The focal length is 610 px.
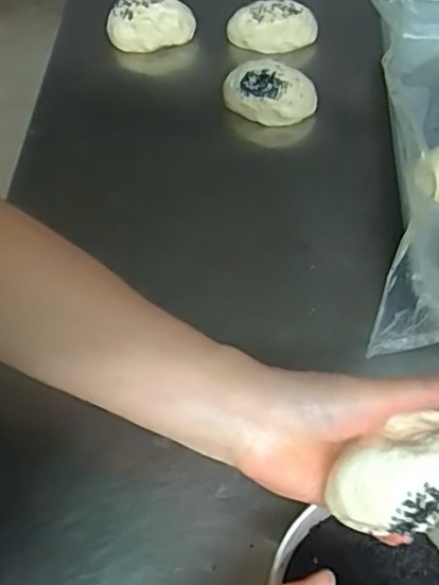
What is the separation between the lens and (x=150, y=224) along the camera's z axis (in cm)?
59.0

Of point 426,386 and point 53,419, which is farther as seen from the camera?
point 53,419

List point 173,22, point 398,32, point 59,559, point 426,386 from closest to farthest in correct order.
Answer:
point 426,386
point 59,559
point 398,32
point 173,22

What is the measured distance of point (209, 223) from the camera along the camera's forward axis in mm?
573

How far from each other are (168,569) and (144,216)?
0.306 meters

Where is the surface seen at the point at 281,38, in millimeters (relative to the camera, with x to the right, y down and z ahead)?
(68, -278, 649)

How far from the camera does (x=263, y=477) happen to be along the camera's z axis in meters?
0.330

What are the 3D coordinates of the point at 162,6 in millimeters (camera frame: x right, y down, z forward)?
(-59, -307, 652)

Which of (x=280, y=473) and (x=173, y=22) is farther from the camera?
(x=173, y=22)

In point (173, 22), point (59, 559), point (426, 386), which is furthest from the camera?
point (173, 22)

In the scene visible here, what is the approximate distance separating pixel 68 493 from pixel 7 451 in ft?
0.168

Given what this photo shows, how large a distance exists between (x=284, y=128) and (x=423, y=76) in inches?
6.42

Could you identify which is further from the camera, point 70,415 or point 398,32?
point 398,32

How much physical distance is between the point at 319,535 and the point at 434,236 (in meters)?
0.271

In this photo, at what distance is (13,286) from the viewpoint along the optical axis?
340 mm

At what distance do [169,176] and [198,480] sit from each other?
0.968 ft

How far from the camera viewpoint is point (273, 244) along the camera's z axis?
1.811 ft

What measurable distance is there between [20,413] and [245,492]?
17.0 cm

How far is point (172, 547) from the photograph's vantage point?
445 millimetres

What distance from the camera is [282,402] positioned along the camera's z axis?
1.056 feet

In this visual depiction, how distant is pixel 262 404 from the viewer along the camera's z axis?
323mm

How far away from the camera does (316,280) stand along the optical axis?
532mm

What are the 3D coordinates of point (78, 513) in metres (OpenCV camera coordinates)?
(-0.094, 0.152, 0.455)
